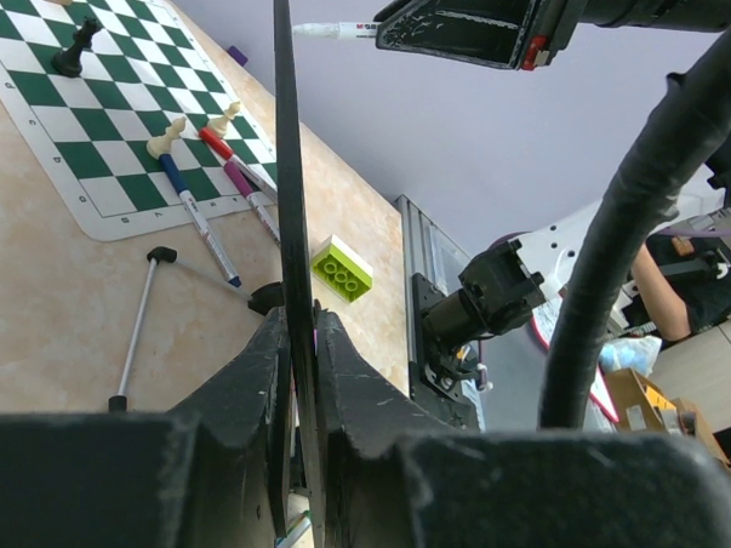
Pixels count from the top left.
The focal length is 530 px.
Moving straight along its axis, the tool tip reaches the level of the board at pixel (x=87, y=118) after 30.3 cm.
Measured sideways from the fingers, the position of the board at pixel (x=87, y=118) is 18.7 cm to the left.
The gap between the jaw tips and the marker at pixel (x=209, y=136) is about 44.7 cm.
